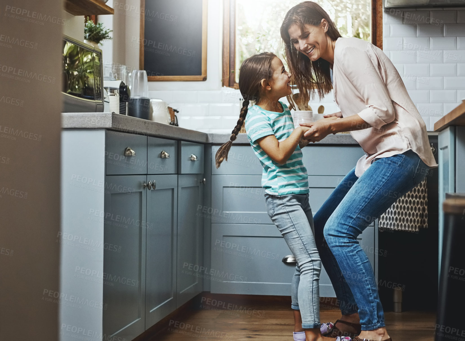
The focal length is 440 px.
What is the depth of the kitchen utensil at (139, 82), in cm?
252.5
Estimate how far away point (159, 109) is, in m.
2.367
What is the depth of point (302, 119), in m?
2.490
